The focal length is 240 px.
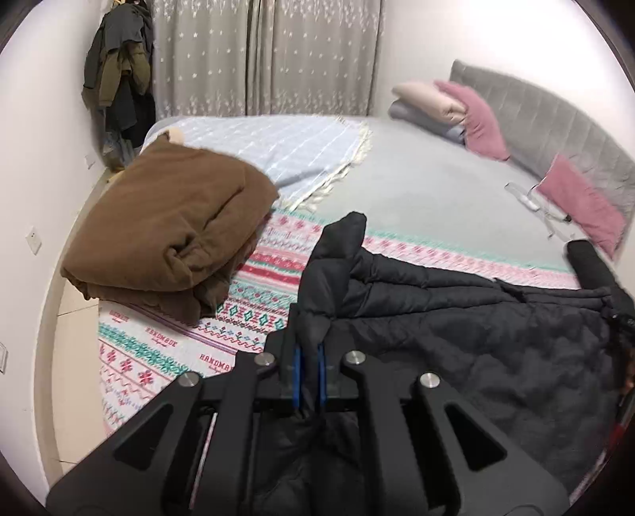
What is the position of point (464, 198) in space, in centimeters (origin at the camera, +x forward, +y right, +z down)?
(52.4, 39.2, -15.7)

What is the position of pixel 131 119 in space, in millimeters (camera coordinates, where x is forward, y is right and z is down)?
(1086, -1179, -920)

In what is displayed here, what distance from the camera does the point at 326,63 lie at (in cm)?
161.4

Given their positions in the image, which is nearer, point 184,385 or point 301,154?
point 184,385

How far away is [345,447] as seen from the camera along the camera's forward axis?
139mm

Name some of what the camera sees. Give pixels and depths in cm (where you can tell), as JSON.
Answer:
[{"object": "patterned blanket", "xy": [159, 349], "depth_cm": 19.5}, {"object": "grey headboard", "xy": [556, 115]}, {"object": "folded brown garment", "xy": [171, 230], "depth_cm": 20.7}, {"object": "black quilted garment", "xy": [476, 341], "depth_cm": 20.5}]

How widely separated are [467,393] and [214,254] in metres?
0.28

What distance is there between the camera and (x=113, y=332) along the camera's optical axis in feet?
0.64

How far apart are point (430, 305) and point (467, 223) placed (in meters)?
0.31

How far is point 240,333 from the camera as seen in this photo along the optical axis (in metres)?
0.23

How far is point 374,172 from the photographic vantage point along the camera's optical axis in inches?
21.70

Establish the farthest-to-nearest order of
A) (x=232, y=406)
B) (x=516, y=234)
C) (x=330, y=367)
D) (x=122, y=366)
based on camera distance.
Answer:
1. (x=516, y=234)
2. (x=122, y=366)
3. (x=330, y=367)
4. (x=232, y=406)

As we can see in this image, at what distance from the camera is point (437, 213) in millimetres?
440

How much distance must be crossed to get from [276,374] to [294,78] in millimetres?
2153

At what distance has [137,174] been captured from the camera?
28.6 centimetres

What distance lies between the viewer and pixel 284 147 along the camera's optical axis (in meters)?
0.62

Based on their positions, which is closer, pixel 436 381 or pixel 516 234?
pixel 436 381

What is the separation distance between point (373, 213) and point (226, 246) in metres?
0.27
